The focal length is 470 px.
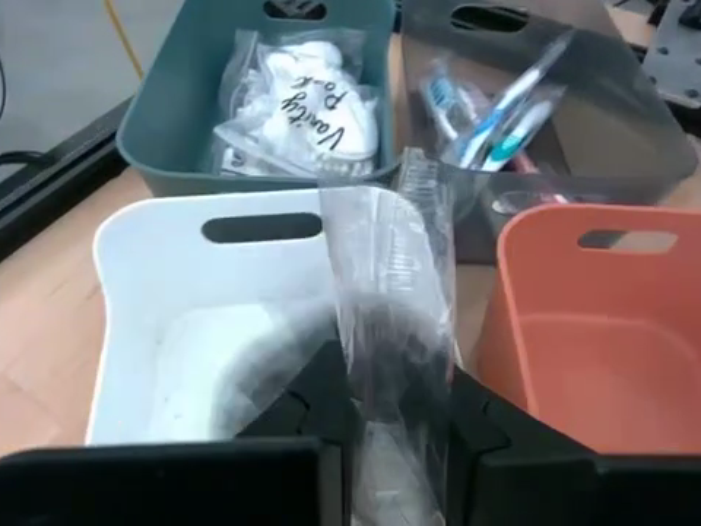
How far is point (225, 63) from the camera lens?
13.84 inches

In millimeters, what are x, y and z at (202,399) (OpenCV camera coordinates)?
(-74, 68, 230)

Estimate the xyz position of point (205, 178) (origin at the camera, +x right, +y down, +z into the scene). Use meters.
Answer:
(-0.067, -0.038, 0.214)

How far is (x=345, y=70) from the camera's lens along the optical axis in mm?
337

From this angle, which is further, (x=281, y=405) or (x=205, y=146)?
(x=205, y=146)

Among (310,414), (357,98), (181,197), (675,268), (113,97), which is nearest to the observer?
(310,414)

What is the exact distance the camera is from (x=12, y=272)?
0.271 metres

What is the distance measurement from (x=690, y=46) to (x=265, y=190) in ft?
1.345

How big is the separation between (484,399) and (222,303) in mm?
210

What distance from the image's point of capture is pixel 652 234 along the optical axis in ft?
0.767

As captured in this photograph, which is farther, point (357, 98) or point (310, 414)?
point (357, 98)

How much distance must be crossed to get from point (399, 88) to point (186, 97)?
0.469 feet

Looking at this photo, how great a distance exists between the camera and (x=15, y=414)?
223 mm

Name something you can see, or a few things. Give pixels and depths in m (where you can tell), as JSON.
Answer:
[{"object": "clear crinkly packet", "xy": [390, 278]}, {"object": "dark bin", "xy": [568, 104], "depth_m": 0.351}]

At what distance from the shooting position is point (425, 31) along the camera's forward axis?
1.170 ft

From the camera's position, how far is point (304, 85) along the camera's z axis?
0.276 m

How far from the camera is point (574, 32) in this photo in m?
0.340

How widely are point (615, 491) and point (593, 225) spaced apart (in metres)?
0.207
